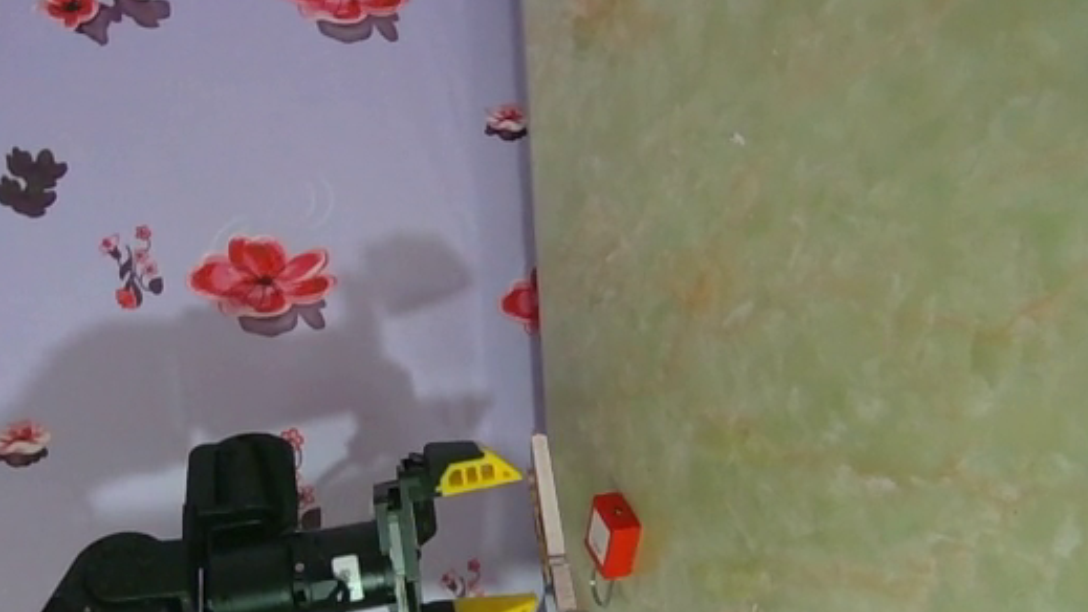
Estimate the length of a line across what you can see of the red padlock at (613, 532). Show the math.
Physical size ≈ 5.7 cm
Endpoints: (605, 577), (621, 494)
Apparent size = sqrt((621 - 605)^2 + (577 - 494)^2) = 85 px
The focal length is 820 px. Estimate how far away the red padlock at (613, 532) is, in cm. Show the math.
Depth = focal length * physical size / apparent size = 820 * 5.7 / 85 = 55.0 cm
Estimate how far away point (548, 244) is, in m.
0.674
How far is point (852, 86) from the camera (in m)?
0.337
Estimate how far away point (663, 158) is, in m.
0.488
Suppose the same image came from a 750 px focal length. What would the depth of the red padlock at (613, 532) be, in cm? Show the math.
Depth = focal length * physical size / apparent size = 750 * 5.7 / 85 = 50.3 cm
